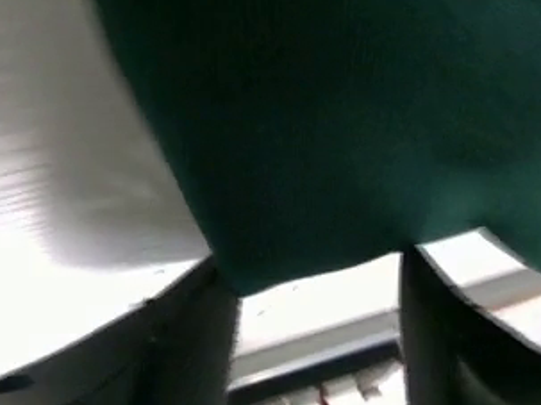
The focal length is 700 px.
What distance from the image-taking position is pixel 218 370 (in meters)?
0.12

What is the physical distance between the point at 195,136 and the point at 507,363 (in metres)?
0.05

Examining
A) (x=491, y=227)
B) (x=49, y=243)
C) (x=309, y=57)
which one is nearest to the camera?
(x=309, y=57)

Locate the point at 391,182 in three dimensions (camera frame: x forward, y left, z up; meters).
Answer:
(0.128, -0.023, 0.004)

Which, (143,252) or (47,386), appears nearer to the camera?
(47,386)

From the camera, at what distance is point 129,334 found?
0.10m

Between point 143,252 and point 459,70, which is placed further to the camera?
point 143,252

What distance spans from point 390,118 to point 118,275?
6.4cm

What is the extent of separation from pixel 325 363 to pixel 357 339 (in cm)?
3.0

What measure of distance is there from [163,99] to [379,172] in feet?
0.16

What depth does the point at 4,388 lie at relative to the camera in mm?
76

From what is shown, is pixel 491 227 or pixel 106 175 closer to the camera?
pixel 106 175

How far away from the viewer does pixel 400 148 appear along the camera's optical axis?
12.0cm

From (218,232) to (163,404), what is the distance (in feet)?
0.14

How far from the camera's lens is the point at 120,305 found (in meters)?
0.16

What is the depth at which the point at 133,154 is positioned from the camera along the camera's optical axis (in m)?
0.10

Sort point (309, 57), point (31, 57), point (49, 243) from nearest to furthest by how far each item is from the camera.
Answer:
point (31, 57) < point (309, 57) < point (49, 243)

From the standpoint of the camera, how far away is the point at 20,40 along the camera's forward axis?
0.07 metres

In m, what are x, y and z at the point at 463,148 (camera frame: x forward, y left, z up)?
(0.125, -0.035, 0.010)

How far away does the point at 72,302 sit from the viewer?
150mm

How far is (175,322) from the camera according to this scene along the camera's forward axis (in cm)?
10.0

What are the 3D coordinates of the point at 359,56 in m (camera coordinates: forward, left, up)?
(0.097, -0.013, 0.021)

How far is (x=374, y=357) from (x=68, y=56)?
27.3cm
